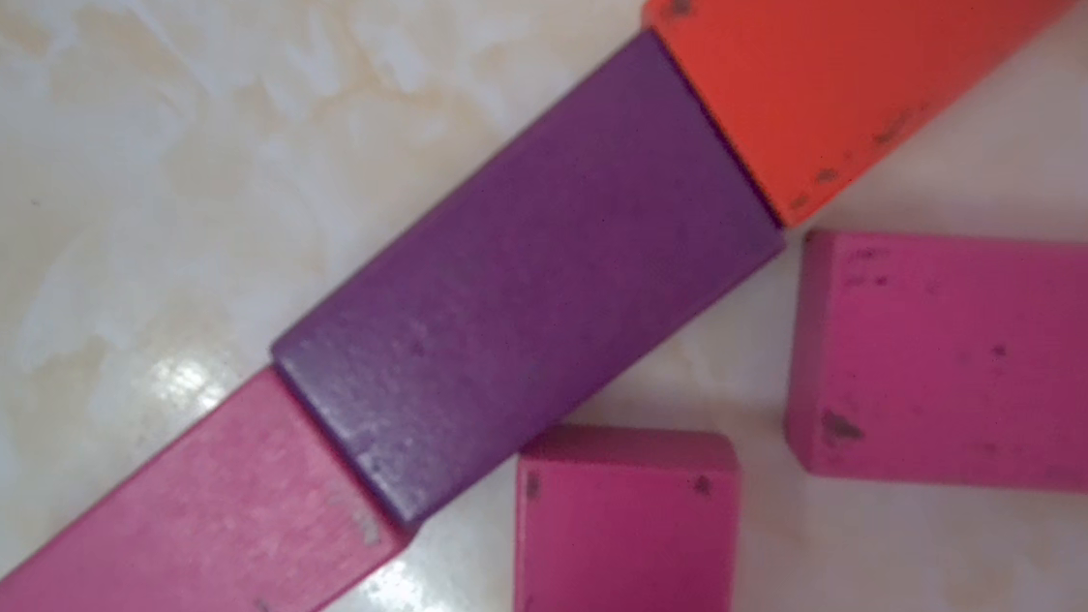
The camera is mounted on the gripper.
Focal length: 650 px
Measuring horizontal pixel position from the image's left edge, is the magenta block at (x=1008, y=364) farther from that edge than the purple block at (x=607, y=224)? Yes.
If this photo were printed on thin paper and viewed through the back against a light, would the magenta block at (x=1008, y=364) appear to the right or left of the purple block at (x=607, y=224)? Left.
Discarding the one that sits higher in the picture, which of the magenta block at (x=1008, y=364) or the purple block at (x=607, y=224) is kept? The magenta block.
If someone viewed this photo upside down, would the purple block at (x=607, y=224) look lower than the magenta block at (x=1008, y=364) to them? Yes.
